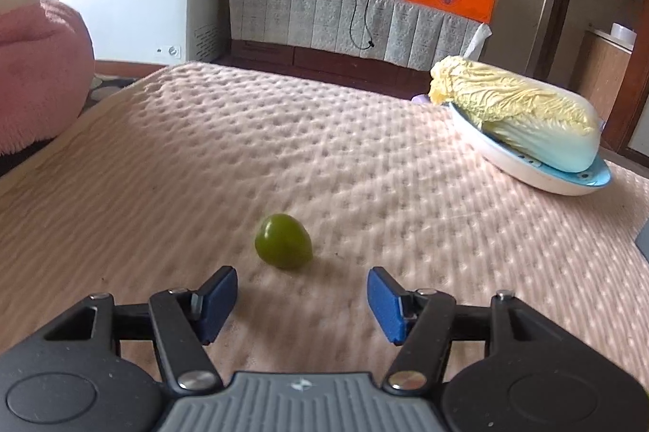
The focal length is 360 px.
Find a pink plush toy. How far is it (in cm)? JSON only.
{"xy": [8, 108], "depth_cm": 17.5}
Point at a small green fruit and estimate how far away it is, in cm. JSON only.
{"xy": [284, 244], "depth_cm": 17.4}
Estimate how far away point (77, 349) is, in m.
0.06
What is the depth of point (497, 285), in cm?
18.7
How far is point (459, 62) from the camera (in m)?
0.32
